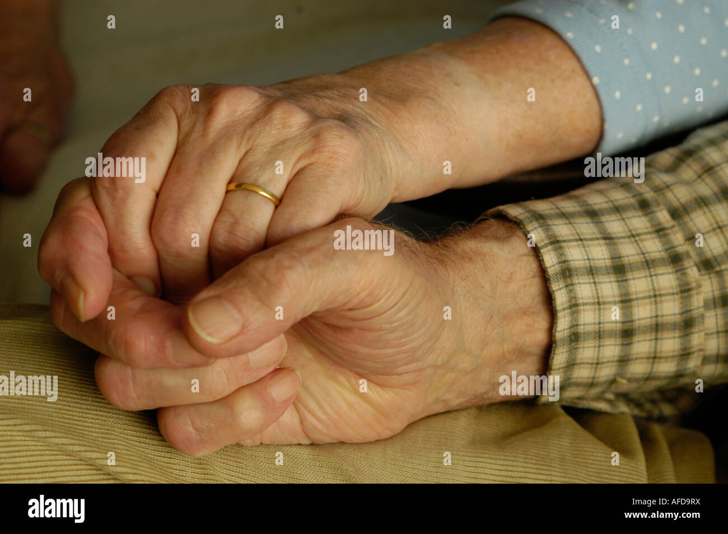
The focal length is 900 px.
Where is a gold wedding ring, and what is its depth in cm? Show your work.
Location: (255, 190)
Edges: (228, 183), (279, 198)
Apparent span = √((279 - 228)² + (198 - 183)²) = 53 px
Actual span ≈ 1.9 cm
Depth = focal length · actual span / apparent span = 900 · 1.9 / 53 = 32.3 cm
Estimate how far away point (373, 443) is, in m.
0.361
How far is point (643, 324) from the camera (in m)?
0.392
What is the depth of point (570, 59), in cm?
44.7
